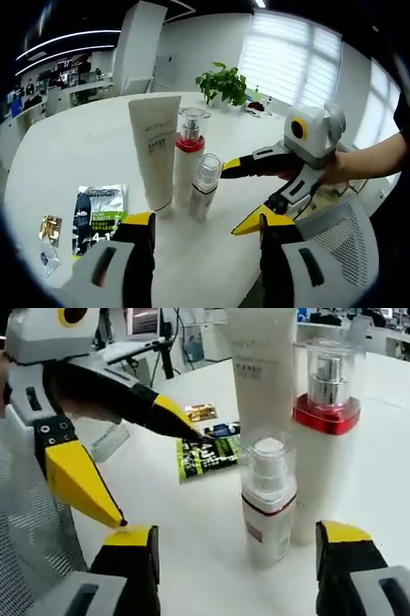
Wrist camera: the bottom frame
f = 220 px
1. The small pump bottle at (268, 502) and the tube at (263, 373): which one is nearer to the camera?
small pump bottle
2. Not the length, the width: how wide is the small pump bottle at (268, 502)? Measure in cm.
3.3
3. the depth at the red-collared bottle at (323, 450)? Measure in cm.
12.3
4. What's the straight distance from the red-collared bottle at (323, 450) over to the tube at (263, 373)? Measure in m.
0.067
